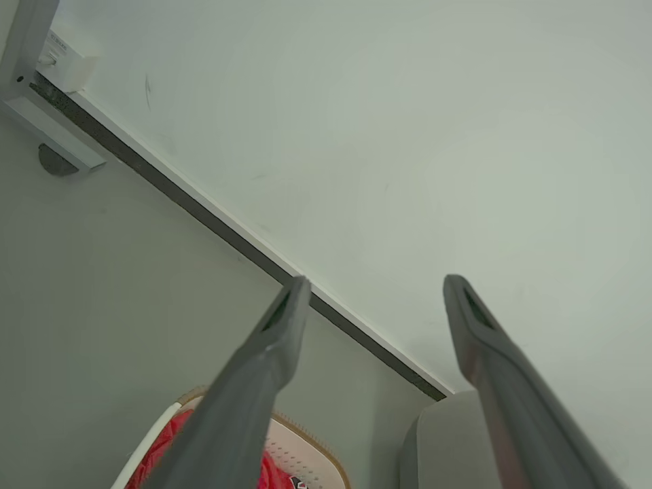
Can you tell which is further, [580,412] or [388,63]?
[580,412]

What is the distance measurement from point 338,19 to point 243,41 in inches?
6.85

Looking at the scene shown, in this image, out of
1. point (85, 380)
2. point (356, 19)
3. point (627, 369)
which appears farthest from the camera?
point (627, 369)

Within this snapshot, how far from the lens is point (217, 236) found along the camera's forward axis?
0.820 meters

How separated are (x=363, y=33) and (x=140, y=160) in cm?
52.6

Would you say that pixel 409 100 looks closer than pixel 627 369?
Yes

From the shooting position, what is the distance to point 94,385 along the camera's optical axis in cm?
48.4

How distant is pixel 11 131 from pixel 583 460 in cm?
87.3

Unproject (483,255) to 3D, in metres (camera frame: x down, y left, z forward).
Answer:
(0.023, -0.362, 0.719)

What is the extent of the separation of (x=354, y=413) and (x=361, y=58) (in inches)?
29.26

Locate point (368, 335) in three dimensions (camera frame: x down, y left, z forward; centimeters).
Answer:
(24.6, -11.6, 87.9)

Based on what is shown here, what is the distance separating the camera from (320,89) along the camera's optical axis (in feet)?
2.054

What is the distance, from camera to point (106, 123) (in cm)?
72.6

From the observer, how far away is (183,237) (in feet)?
2.471

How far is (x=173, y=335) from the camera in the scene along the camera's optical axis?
23.74 inches

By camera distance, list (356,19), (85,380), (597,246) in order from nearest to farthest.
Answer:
(85,380), (356,19), (597,246)

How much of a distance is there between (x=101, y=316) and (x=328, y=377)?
46.2cm

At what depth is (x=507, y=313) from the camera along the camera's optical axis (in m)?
0.782

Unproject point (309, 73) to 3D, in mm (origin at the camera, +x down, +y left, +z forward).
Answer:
(-310, 28, 617)

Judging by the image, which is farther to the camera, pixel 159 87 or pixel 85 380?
pixel 159 87

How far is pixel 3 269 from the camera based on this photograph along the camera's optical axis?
0.502m

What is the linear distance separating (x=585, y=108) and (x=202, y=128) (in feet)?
2.397

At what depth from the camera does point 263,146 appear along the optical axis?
701mm
